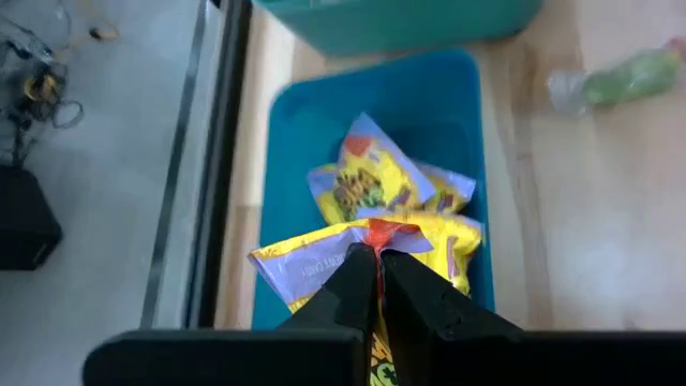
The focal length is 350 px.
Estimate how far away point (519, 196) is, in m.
0.213
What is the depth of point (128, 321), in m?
1.474
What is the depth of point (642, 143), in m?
0.194
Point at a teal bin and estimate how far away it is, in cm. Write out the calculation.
Location: (346, 27)
Edges: (289, 28), (522, 28)
Span in the image = 522 − 289 = 233 px
Actual span ≈ 15.8 cm
Depth = focal length × actual span ÷ span in the image = 350 × 15.8 ÷ 233 = 23.7 cm
